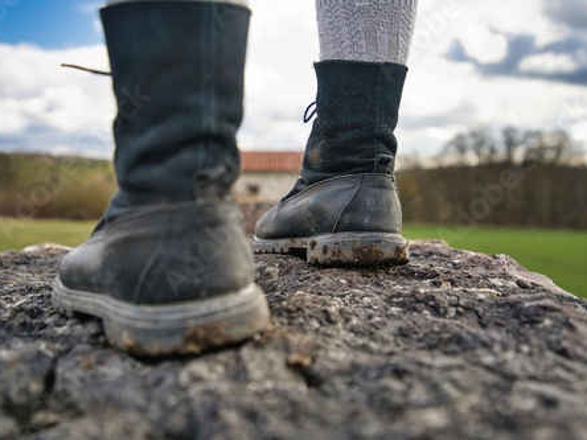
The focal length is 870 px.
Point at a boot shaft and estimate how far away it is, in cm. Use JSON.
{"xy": [353, 119], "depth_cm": 89.8}
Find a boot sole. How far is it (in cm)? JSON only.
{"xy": [172, 321], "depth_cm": 67.0}
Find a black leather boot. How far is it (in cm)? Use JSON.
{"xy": [345, 175], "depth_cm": 92.2}
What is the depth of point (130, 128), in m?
0.711
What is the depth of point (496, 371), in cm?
64.0
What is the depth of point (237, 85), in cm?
70.1
